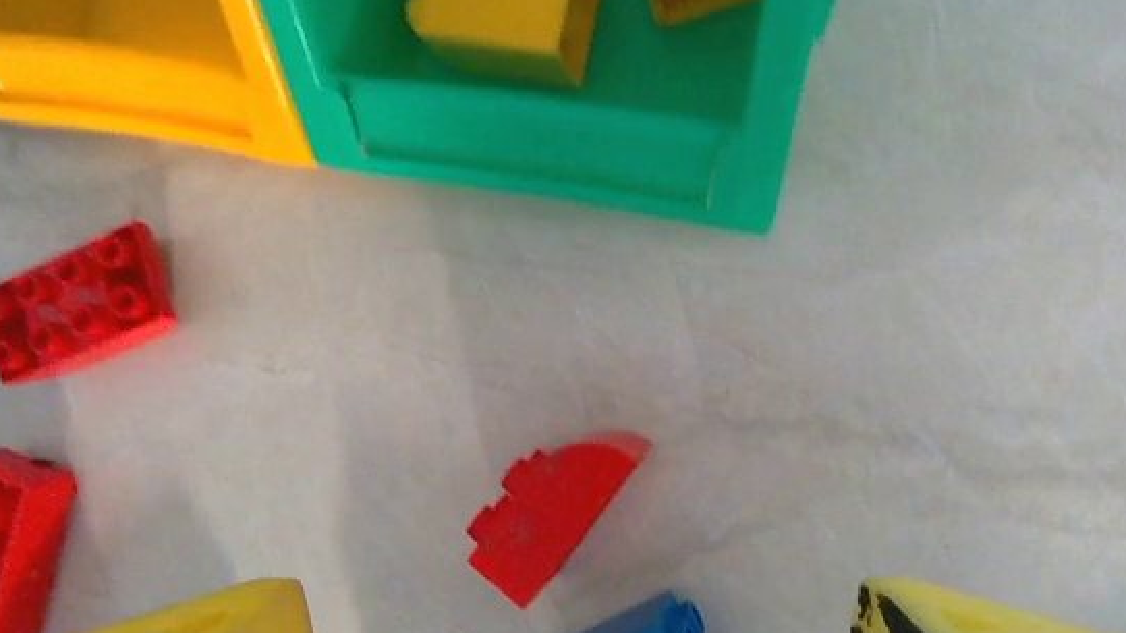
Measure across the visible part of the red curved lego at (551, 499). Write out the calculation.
True span: about 2.5 cm
Edges: (511, 468), (590, 529)
Span in pixels = sqrt((590 - 511)^2 + (529 - 468)^2) = 100 px
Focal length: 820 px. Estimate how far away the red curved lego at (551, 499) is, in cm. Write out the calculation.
Depth = focal length * true span / span in pixels = 820 * 2.5 / 100 = 20.5 cm
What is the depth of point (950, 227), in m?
0.210
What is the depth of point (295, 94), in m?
0.201
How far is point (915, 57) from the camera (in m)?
0.214
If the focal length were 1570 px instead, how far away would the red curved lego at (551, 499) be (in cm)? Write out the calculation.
Depth = focal length * true span / span in pixels = 1570 * 2.5 / 100 = 39.2 cm
